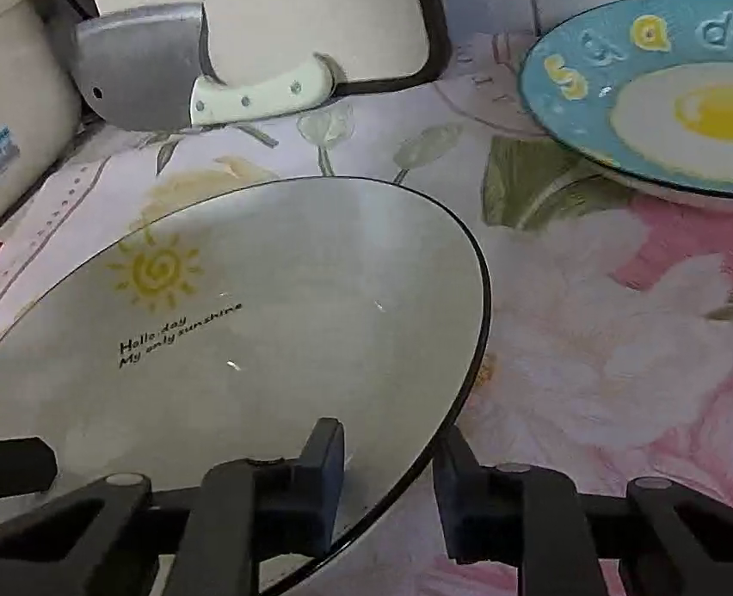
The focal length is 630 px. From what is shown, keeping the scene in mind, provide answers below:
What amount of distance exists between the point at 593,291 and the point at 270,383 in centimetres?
11.7

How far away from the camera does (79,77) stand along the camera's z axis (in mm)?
470

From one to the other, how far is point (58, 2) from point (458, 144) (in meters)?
0.36

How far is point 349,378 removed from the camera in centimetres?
18.6

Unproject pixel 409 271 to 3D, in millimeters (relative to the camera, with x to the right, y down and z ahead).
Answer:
(13, -8, 192)

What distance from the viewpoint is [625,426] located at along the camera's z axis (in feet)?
0.59

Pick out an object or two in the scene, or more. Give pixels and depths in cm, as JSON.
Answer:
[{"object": "blue plate", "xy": [729, 103], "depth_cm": 26.5}]

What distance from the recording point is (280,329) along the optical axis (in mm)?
213

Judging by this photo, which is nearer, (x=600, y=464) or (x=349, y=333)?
(x=600, y=464)

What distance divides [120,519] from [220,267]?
0.16 m

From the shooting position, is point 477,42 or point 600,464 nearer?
point 600,464

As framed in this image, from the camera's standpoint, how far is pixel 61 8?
0.45 metres

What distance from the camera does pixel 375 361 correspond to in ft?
0.61

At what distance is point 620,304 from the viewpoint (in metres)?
0.21

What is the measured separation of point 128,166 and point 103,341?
0.752ft

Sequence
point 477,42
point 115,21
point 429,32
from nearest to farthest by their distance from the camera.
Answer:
point 429,32 < point 477,42 < point 115,21

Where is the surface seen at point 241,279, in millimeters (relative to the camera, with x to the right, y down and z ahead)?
(-45, -7, 230)

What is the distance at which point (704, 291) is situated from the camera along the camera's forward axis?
203 mm
